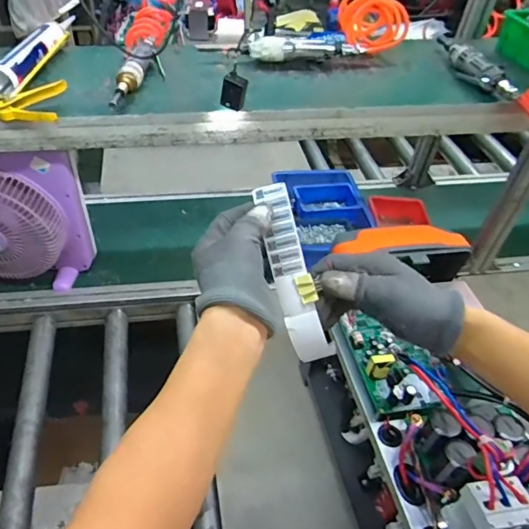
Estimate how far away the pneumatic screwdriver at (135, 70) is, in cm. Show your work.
Edges: (146, 42), (116, 108)
True size parallel to the image plane ≈ 12.5 cm
Apparent size = √((146 − 116)² + (108 − 42)²) = 72 px
Focal length ≈ 480 px
Depth = focal length × true size / apparent size = 480 × 12.5 / 72 = 83.3 cm
